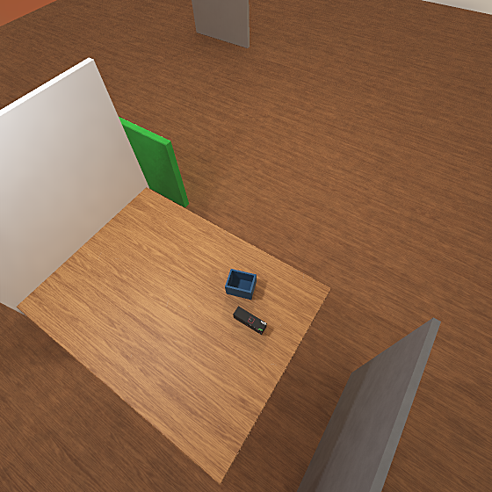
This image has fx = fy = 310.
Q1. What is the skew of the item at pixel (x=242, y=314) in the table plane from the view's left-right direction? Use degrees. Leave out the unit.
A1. 32

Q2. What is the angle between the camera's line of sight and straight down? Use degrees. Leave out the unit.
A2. 32

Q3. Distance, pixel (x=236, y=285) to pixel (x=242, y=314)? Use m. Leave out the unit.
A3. 0.115

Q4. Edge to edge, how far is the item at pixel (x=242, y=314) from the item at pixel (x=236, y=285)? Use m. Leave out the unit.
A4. 0.042

